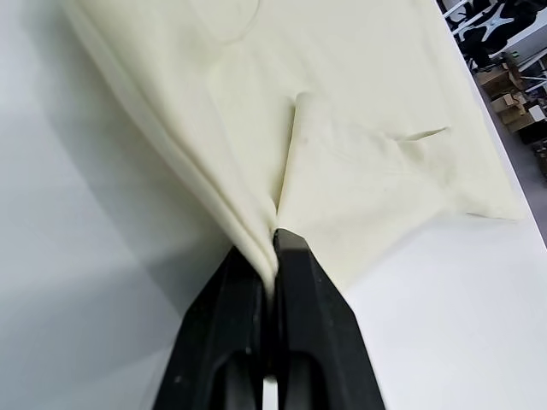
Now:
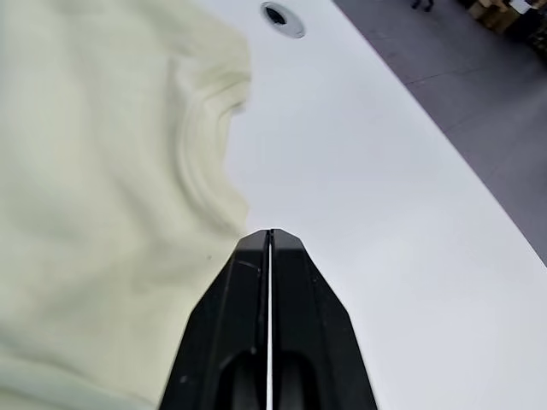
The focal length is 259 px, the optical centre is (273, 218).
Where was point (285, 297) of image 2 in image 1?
on the gripper
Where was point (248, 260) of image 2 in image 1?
on the gripper
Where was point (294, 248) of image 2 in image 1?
on the gripper
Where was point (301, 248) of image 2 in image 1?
on the gripper
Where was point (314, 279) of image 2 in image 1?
on the gripper
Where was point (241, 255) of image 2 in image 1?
on the gripper
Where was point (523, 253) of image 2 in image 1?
out of view
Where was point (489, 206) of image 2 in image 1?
out of view
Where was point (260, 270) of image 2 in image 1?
on the gripper
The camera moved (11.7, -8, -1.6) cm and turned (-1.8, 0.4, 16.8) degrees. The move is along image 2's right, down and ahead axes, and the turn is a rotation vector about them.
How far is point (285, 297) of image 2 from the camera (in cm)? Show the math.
Match in image 1: it moves with the camera, so can't triangulate
Depth ≈ 6.4 cm
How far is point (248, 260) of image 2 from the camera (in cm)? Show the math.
Match in image 1: it moves with the camera, so can't triangulate
Depth ≈ 7.5 cm
